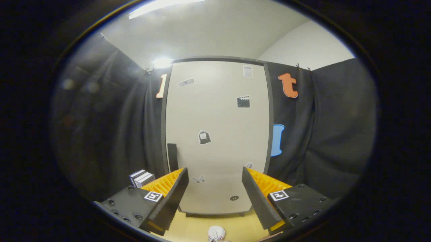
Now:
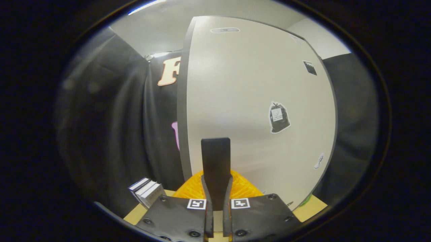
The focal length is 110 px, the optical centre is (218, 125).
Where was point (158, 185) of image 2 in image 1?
[151, 175]
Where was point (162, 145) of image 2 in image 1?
[157, 145]
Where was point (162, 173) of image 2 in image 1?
[155, 166]
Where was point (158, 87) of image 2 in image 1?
[156, 98]
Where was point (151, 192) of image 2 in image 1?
[145, 179]
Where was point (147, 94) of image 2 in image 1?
[148, 104]
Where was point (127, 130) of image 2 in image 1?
[131, 132]
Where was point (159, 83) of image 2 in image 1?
[157, 95]
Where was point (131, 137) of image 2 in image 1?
[134, 137]
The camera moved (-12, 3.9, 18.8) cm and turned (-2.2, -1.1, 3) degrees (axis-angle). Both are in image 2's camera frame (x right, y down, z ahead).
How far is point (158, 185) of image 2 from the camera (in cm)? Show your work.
Match in image 1: (151, 175)
Lens distortion: too large to triangulate
Depth ≈ 38.9 cm
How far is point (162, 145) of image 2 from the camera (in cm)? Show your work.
Match in image 1: (157, 145)
Lens distortion: too large to triangulate
Depth ≈ 65.1 cm
